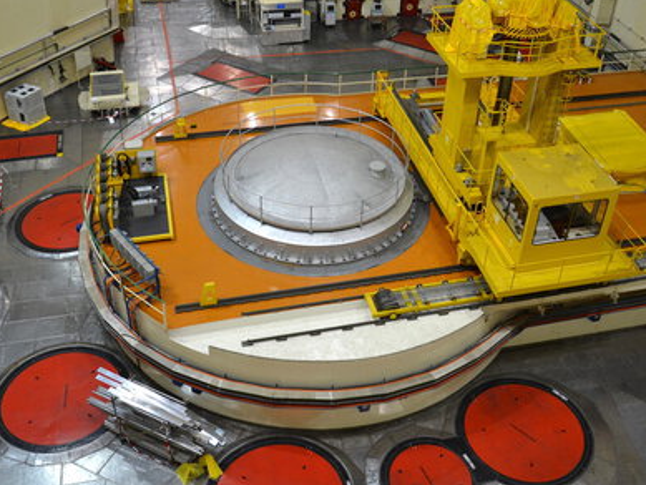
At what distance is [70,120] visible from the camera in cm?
1901

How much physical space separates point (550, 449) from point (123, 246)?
7181 millimetres

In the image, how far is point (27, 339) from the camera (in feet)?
43.4

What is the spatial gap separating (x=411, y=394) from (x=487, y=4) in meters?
6.41

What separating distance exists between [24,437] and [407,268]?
6.37 m

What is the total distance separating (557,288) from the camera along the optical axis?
1181 cm

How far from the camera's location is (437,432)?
11797 mm

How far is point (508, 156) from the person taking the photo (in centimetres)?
1166

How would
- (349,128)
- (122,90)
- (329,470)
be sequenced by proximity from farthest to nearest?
(122,90) > (349,128) > (329,470)

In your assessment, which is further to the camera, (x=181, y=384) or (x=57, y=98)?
(x=57, y=98)

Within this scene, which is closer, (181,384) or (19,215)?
(181,384)

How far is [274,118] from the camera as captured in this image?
1570 cm

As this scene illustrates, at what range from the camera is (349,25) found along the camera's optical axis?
2394 centimetres

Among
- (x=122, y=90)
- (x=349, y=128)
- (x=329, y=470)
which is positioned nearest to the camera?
(x=329, y=470)

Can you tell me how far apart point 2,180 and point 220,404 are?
840 cm

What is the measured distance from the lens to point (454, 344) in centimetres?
1155

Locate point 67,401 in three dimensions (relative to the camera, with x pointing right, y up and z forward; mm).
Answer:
(-4000, -2476, 12192)

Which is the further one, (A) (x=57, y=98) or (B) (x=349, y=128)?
(A) (x=57, y=98)

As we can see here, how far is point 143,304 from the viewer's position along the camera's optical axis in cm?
1150

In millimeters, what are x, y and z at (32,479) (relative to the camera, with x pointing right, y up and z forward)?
(-4135, -3363, 11157)

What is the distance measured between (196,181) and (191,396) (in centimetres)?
417

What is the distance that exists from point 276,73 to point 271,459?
41.5 ft

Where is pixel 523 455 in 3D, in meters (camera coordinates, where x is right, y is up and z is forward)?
(3.01, -3.19, 11.46)
